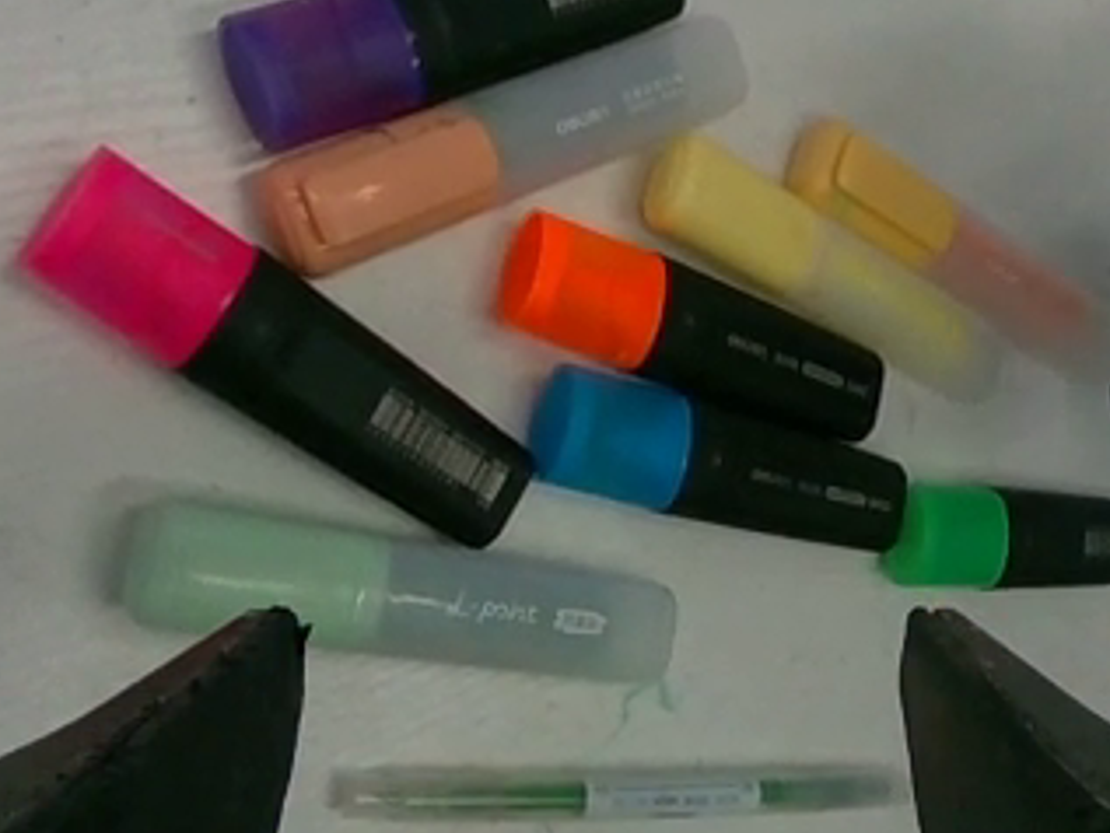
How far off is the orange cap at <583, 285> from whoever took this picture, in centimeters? Somewhere near 28.8 centimeters.
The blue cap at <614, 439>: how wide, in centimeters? Looks like 3.6 centimeters.
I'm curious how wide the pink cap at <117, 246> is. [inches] About 1.3 inches across.
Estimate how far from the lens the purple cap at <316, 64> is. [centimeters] Roughly 25.4 centimeters.
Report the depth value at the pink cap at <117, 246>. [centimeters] Looks like 23.3 centimeters.
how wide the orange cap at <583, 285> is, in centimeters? 2.5 centimeters wide.
